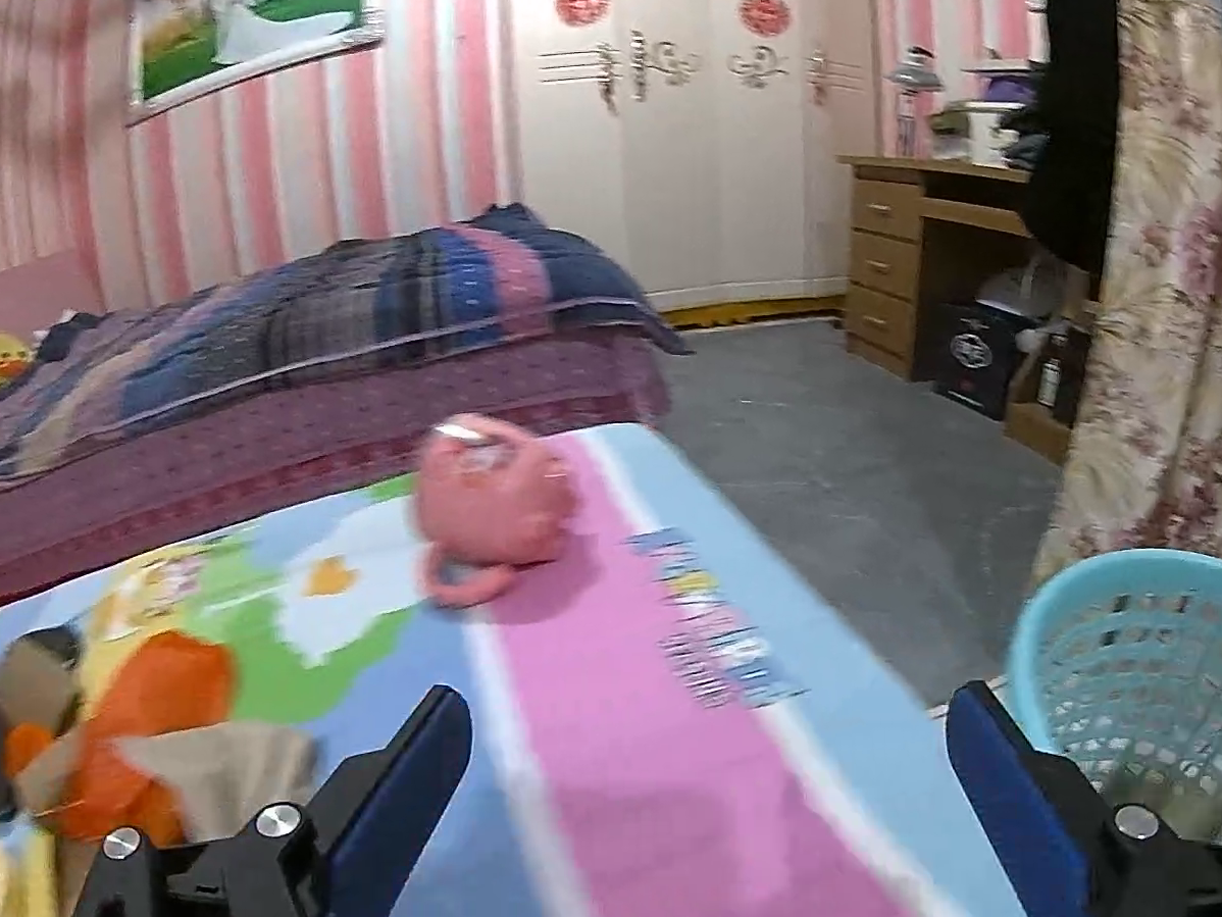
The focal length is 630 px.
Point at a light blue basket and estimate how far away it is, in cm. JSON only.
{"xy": [1161, 666], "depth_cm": 31.7}
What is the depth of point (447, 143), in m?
2.302
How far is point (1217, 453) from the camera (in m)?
0.680
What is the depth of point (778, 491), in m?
1.404
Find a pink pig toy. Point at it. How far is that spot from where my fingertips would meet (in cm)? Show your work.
Where the fingertips would meet: pixel (703, 686), depth ≈ 13.1 cm
Pink pig toy: pixel (498, 501), depth ≈ 30.3 cm
Forward = object depth − fingertip depth = 30.3 − 13.1 = 17.2 cm
Right of the fingertips ≈ -10.2 cm
Down from the fingertips ≈ -4.5 cm
Distance = √(forward² + right² + down²) = √(17.2² + (-10.2)² + (-4.5)²) = 20.5 cm
